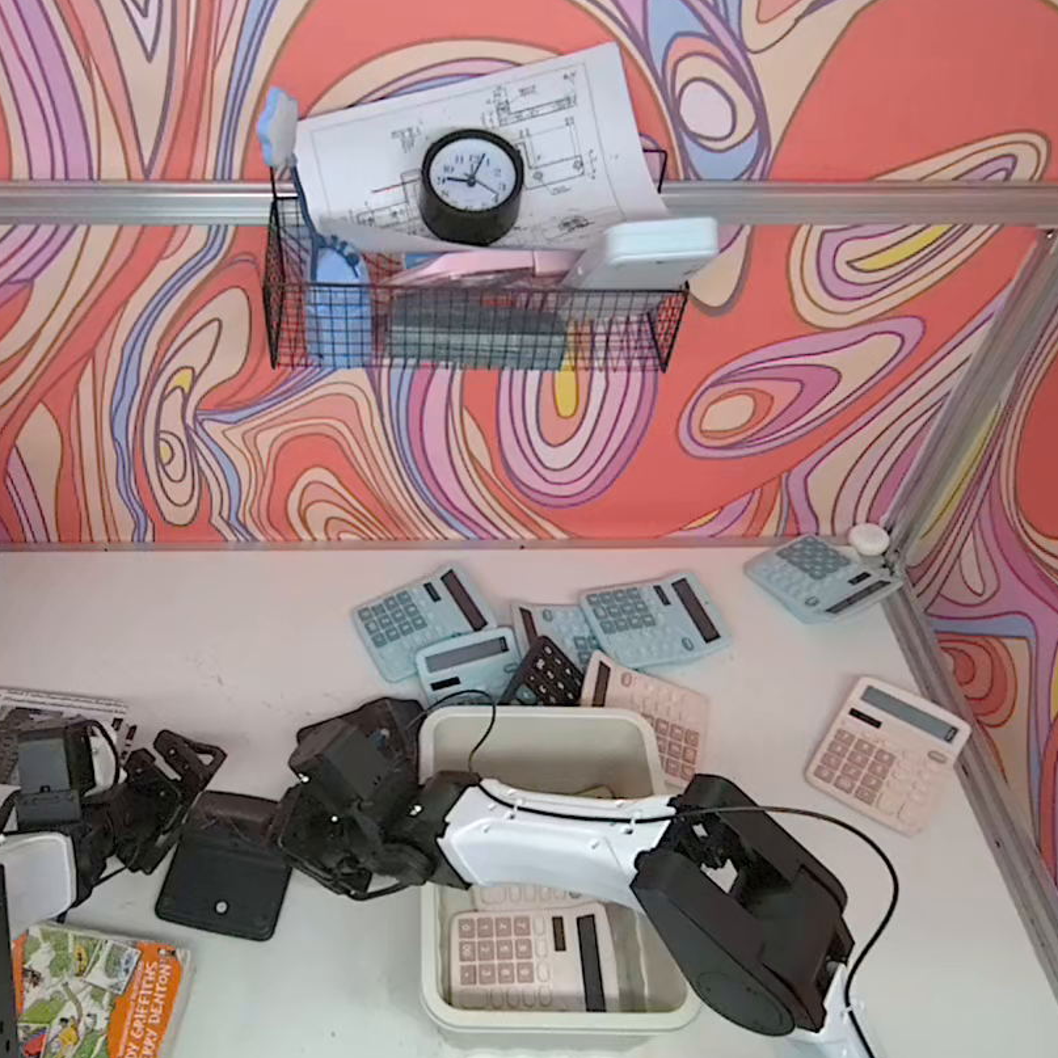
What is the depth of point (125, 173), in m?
0.906
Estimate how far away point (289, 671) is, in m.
1.113
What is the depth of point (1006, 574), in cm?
105.7
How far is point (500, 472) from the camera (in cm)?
118.7
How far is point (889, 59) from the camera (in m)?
0.831
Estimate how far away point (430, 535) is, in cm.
126.2
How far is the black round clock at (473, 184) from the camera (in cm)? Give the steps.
Edges: (421, 184), (525, 184)
True span ≈ 8.6 cm
Span in the image = 525 − 421 = 104 px
Focal length ≈ 960 px
Depth = focal length × true span / span in the image = 960 × 8.6 / 104 = 79.4 cm
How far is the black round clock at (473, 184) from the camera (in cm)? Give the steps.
Edges: (473, 122), (473, 247)
True span ≈ 10.1 cm
Span in the image = 247 − 122 = 125 px
Depth = focal length × true span / span in the image = 960 × 10.1 / 125 = 77.6 cm
